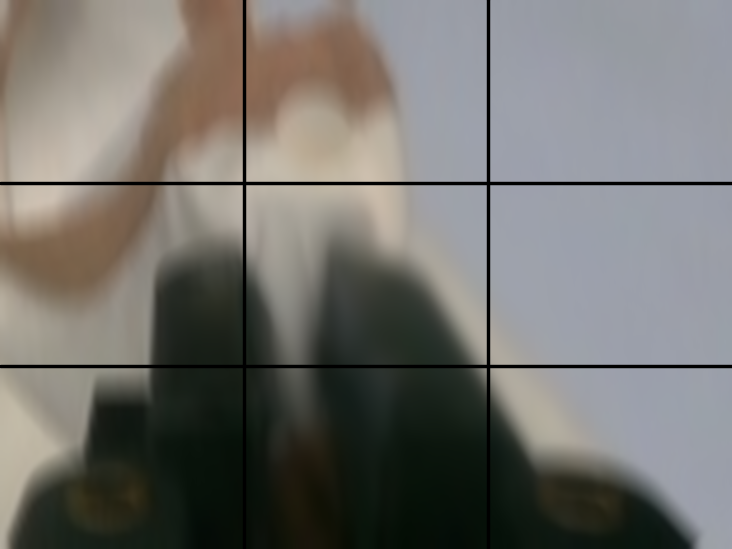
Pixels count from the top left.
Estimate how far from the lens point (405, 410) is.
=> roughly 78 mm
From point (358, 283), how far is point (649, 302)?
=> roughly 197 mm
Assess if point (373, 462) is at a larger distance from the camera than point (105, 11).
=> no
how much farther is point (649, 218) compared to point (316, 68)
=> roughly 175 mm
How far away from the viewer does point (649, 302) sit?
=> roughly 282 mm
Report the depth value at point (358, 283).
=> roughly 99 mm
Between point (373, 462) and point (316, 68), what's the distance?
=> roughly 61 mm
